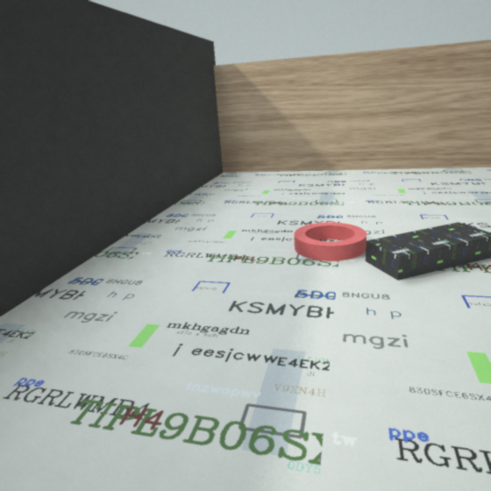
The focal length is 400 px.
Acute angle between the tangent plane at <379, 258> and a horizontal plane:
90 deg
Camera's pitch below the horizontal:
21 deg
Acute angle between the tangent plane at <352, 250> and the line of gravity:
0 deg
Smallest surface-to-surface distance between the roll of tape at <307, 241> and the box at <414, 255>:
2 cm
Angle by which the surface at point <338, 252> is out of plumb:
0 deg
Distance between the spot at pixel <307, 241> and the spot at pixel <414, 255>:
15 cm
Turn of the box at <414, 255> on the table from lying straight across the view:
19 deg
